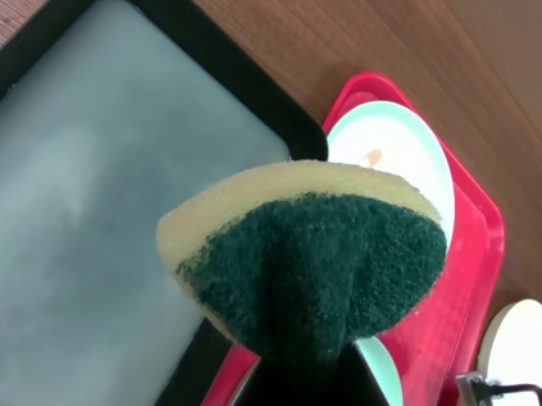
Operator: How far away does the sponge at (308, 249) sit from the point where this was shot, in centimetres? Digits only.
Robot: 7.4
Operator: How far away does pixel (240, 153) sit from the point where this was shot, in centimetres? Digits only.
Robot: 31.3
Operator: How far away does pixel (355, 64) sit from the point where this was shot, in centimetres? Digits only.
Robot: 38.6
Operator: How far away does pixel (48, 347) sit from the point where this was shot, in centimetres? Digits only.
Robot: 24.6
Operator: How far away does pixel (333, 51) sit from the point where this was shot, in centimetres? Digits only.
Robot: 37.2
